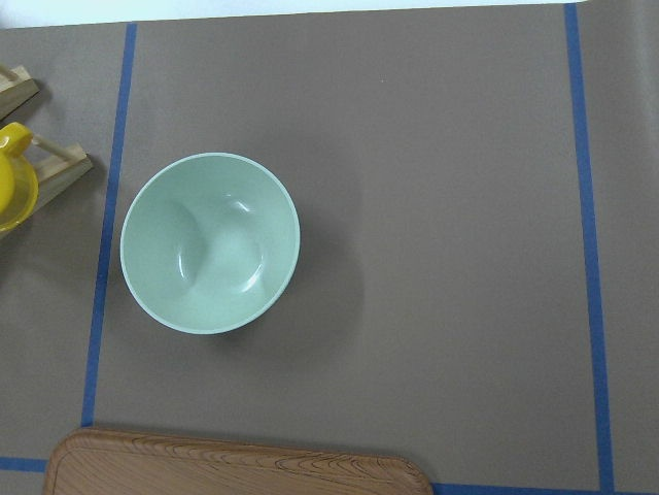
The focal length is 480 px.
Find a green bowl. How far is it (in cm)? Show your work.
Pixel: (209, 248)
Edges: (210, 153), (210, 333)
Span in pixels = 333 − 153 = 180 px
True span ≈ 13.4 cm
Depth = focal length × true span / span in pixels = 480 × 13.4 / 180 = 35.7 cm
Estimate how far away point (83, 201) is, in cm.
42.5
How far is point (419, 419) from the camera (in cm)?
36.2
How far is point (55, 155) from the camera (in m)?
0.412
